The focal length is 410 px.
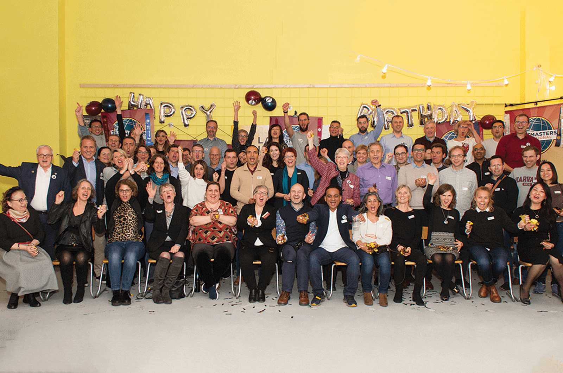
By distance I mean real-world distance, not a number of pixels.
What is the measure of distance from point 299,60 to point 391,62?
1.66 meters

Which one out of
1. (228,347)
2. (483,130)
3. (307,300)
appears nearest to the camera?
(228,347)

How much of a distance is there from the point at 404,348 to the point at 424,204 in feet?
6.88

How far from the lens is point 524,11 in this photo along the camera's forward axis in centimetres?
734

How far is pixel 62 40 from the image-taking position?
7047mm

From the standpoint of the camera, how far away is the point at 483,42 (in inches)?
291

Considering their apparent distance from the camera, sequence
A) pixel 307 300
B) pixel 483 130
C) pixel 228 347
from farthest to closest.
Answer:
pixel 483 130 > pixel 307 300 > pixel 228 347

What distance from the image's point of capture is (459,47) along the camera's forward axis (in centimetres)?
739

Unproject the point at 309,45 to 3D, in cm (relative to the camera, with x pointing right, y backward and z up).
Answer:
(51, -736, 254)

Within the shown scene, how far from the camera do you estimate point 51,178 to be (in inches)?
185

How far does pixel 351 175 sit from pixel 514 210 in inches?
75.5

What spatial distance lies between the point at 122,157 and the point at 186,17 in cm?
357

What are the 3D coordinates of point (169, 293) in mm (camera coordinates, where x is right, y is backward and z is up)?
(-1181, -4316, -1129)

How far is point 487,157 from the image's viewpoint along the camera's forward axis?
6137 millimetres

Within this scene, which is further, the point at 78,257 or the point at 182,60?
the point at 182,60

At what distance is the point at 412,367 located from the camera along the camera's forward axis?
9.54 ft

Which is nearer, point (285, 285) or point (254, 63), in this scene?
point (285, 285)

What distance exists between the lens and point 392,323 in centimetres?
371

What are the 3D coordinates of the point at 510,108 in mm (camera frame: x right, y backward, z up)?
(4126, -7371, 1396)

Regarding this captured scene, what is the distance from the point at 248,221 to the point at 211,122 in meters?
2.44

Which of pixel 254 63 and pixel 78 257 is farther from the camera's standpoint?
pixel 254 63

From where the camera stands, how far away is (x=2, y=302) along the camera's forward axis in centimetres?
429

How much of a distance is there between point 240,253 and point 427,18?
18.5 ft
